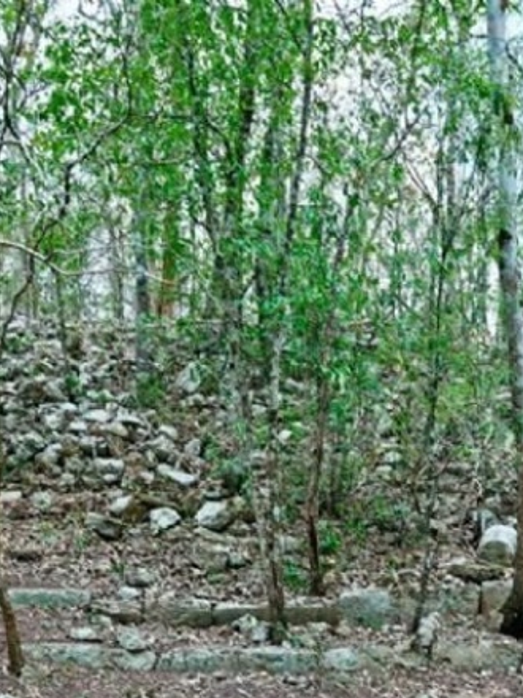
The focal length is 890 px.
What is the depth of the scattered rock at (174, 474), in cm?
693.4
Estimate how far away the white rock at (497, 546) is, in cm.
591.4
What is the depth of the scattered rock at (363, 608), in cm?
516.4
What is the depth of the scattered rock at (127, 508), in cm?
650.0
